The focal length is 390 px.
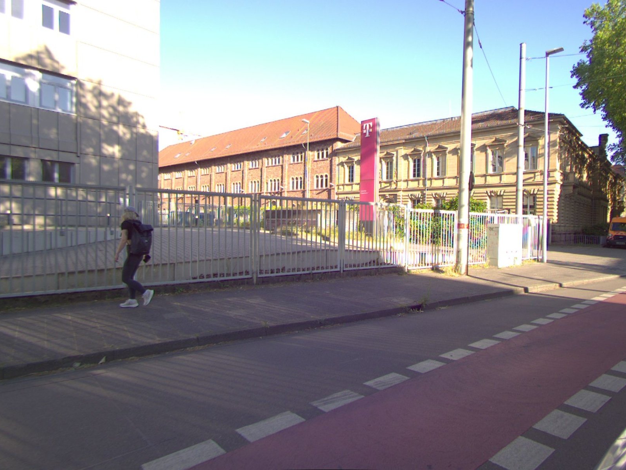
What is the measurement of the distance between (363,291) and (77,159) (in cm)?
2454

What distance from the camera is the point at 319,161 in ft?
163

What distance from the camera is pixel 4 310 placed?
6182 mm

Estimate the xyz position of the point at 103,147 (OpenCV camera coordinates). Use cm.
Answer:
(-1414, -570, 2687)

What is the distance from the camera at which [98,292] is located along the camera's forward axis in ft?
23.0

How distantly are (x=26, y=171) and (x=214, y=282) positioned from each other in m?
22.6

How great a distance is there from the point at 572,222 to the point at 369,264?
34011 mm

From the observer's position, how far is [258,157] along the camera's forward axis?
192 ft

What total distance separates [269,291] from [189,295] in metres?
1.56

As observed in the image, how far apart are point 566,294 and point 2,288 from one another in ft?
37.9

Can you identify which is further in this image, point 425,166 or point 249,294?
point 425,166

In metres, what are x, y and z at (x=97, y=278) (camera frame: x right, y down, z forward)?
(-4.04, 0.79, 7.49)

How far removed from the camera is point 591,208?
1786 inches

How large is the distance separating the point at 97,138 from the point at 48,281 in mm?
22881

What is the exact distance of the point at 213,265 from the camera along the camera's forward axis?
8.77 metres

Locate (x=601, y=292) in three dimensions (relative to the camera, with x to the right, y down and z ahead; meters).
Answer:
(7.22, 1.38, 9.43)

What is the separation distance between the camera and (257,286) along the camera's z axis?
8.48m

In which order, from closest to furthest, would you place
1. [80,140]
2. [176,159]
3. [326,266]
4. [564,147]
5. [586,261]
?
[326,266], [586,261], [80,140], [564,147], [176,159]

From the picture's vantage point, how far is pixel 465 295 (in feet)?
28.0

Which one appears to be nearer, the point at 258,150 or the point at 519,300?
the point at 519,300

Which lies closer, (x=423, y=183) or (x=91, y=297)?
(x=91, y=297)

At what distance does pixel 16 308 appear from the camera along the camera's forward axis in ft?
20.6

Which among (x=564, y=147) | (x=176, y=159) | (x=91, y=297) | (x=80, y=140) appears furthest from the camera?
(x=176, y=159)
